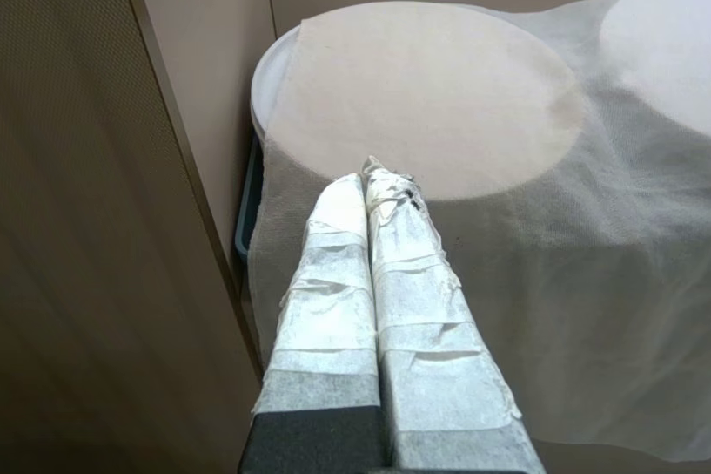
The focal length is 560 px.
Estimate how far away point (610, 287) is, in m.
0.365
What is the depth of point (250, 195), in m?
0.394
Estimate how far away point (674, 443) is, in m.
0.489
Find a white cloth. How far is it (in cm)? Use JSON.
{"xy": [662, 269], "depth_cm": 35.3}
